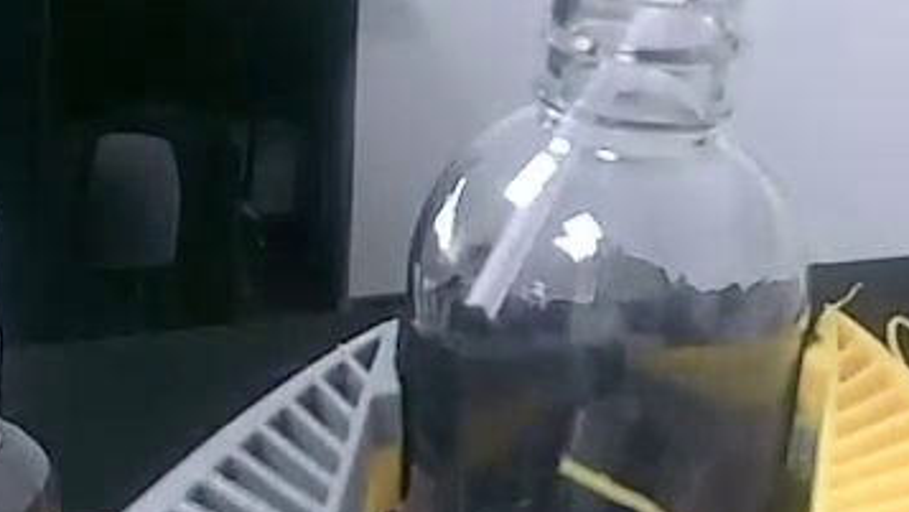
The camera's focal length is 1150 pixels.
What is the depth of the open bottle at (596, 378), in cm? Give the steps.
Real span ≈ 4.1 cm
Edge pixels: (397, 369), (792, 387)
Apparent span = √((792 − 397)² + (387 − 369)²) = 395 px
Depth = focal length × real span ÷ apparent span = 1150 × 4.1 ÷ 395 = 11.9 cm
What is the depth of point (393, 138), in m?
1.922
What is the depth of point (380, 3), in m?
1.891
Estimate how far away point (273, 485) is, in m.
0.098
